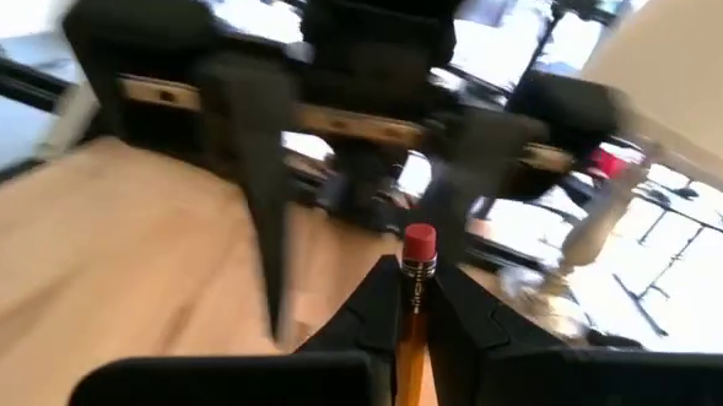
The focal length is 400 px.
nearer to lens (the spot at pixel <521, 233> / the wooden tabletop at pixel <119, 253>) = the wooden tabletop at pixel <119, 253>
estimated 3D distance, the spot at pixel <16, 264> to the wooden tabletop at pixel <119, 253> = 0.07 metres
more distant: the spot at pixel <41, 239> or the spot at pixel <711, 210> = the spot at pixel <711, 210>
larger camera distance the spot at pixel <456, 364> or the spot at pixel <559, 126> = the spot at pixel <559, 126>
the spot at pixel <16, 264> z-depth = 0.33 metres
